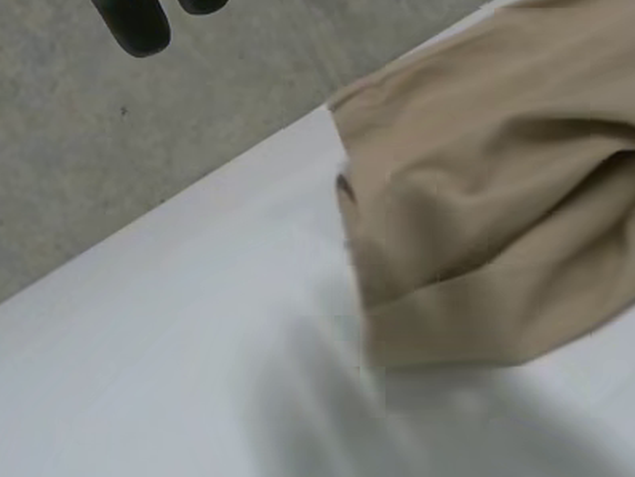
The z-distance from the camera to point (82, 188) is sixty-six centimetres.
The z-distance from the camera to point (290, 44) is sixty-seven centimetres.
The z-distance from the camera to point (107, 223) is sixty-seven centimetres.
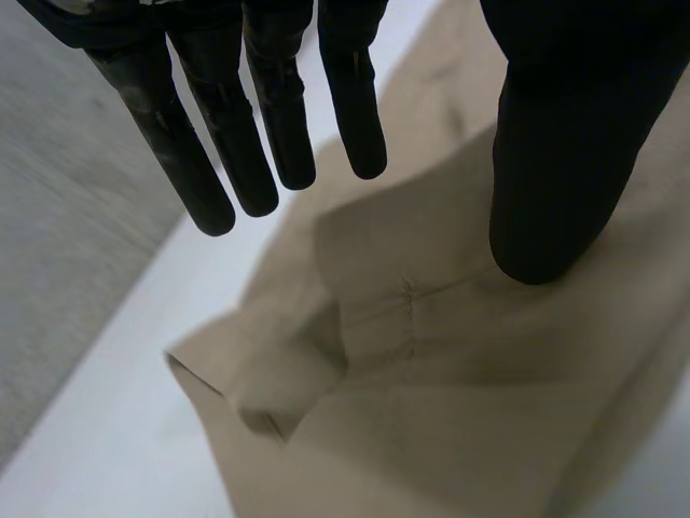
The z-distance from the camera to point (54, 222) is forty-five centimetres.
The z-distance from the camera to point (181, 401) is thirty-one centimetres.
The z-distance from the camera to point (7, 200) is forty-two centimetres.
